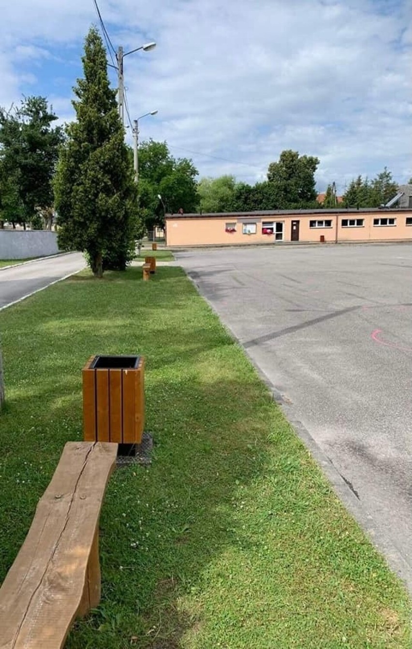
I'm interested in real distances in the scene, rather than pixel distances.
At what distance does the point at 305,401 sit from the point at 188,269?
18475 mm

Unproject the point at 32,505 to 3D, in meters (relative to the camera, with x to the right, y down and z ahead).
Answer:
(-1.09, 1.14, 3.08)

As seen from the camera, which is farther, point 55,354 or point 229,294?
point 229,294

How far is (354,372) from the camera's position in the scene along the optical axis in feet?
20.1

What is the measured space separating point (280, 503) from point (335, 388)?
263 centimetres

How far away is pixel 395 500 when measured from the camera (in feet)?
10.5

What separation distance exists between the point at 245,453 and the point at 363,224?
166ft

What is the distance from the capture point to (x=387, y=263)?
23484 mm

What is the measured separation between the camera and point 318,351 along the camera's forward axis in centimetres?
720

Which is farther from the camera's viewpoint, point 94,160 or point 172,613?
point 94,160

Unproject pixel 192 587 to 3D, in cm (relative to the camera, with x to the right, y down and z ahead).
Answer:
(-6, 128, 239)

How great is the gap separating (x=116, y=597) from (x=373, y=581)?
4.14ft

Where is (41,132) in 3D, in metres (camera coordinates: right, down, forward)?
(-14.62, -17.05, 43.59)

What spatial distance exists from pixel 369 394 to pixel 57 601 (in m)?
4.24

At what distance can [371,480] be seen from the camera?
3.47m

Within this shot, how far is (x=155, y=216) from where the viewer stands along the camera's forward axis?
6131cm

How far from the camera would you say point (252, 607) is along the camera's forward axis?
7.38ft

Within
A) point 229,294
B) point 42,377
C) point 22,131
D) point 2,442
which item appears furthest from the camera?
point 22,131

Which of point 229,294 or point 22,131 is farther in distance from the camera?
point 22,131

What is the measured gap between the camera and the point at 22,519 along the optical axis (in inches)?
116

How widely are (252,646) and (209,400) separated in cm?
294

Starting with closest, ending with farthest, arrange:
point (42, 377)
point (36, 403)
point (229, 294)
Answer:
1. point (36, 403)
2. point (42, 377)
3. point (229, 294)

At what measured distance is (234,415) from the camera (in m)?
4.57
